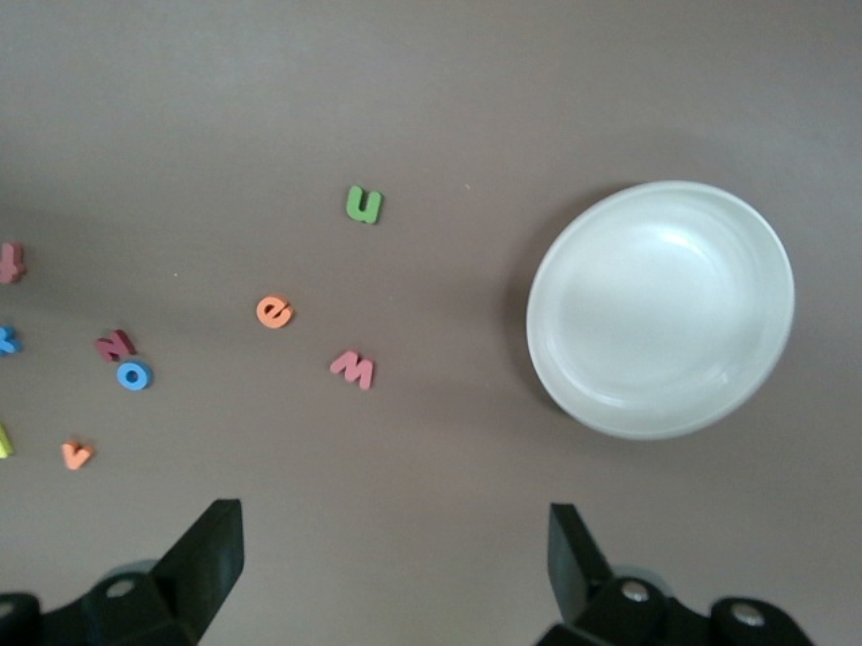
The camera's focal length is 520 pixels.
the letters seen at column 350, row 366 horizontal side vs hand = left
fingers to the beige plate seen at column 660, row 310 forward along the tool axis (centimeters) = 24.9
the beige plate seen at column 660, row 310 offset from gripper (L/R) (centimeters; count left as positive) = -19.1
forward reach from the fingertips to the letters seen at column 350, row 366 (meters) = 0.265
